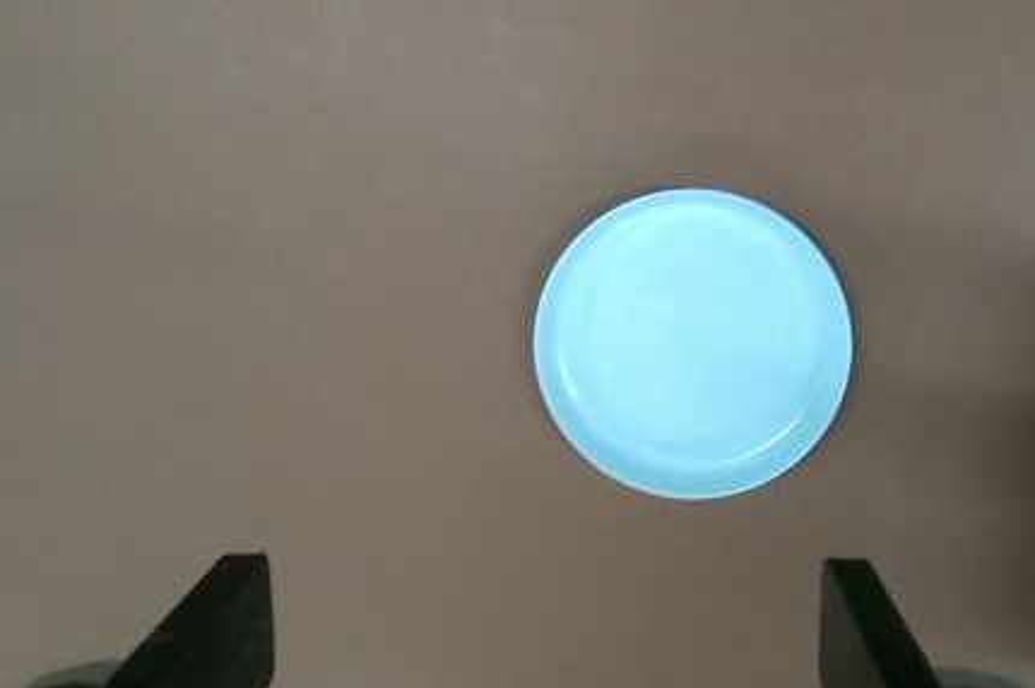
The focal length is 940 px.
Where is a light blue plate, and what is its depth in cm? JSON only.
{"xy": [696, 325], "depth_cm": 55.9}
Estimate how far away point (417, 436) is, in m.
0.590
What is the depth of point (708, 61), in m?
0.544
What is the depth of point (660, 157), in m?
0.554
